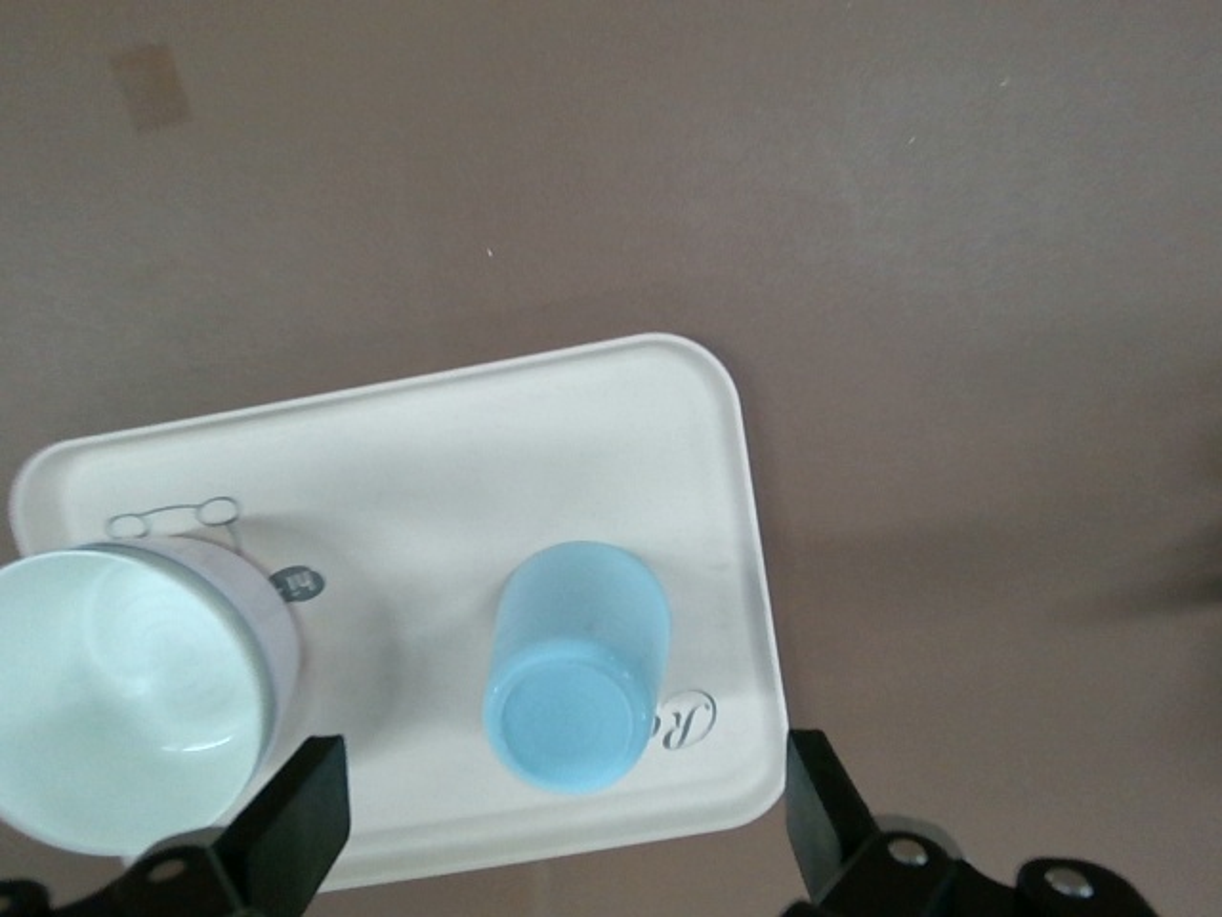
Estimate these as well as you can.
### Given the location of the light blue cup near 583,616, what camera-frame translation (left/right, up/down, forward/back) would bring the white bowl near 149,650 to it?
18.4 centimeters right, then 2.5 centimeters up, then 5.0 centimeters back.

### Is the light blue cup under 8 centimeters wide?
Yes.

